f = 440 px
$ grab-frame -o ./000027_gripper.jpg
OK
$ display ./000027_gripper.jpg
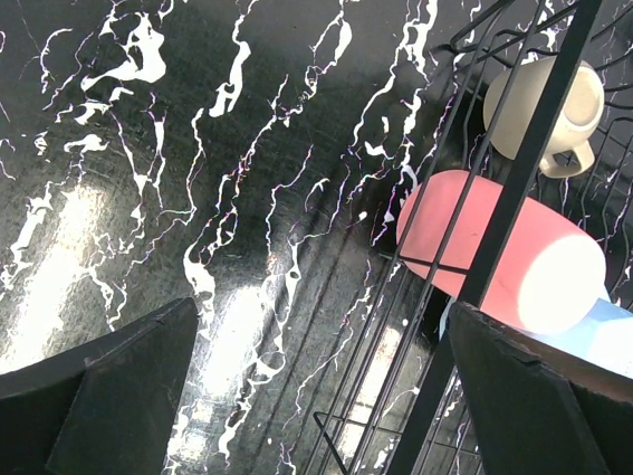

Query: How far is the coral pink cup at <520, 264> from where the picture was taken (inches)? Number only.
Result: 7.8
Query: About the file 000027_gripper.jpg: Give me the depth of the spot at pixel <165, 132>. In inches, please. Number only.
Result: 10.8
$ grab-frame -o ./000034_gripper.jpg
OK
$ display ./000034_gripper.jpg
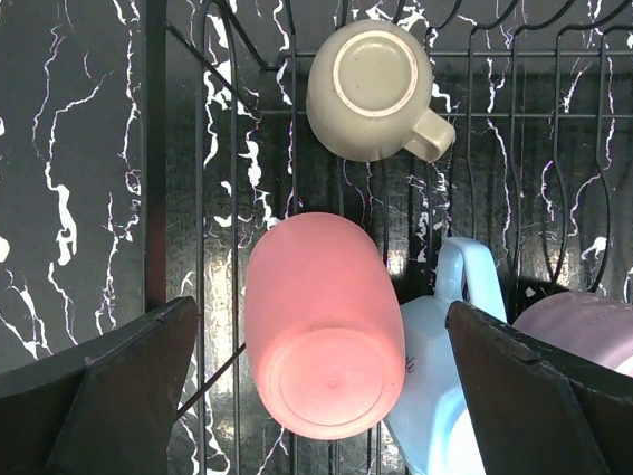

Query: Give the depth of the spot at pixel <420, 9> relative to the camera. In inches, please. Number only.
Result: 11.0
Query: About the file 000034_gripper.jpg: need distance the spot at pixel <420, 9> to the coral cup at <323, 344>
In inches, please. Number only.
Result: 9.2
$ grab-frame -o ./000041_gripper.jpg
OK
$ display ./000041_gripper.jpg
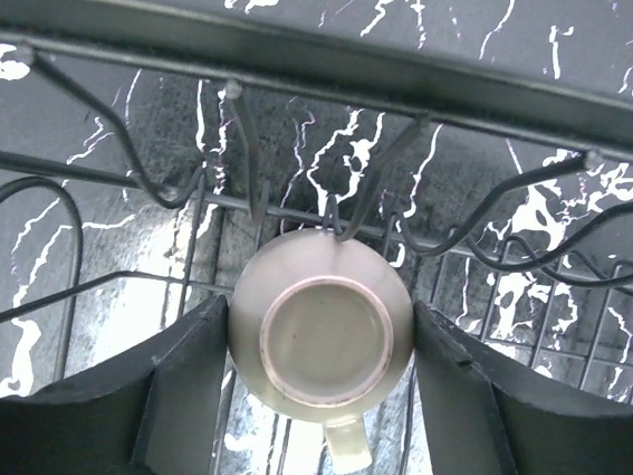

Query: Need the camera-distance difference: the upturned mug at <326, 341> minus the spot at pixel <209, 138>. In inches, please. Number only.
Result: -3.0
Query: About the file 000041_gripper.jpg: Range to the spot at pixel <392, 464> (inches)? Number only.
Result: 8.4
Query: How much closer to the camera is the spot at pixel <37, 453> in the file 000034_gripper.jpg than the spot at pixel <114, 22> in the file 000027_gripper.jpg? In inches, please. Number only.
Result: 7.7
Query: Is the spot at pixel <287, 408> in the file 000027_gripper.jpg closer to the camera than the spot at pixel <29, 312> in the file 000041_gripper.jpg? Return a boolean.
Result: false
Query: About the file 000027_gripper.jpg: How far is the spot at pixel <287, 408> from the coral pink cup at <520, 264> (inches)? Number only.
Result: 7.7
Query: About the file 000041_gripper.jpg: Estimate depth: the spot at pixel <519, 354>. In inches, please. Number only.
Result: 8.4
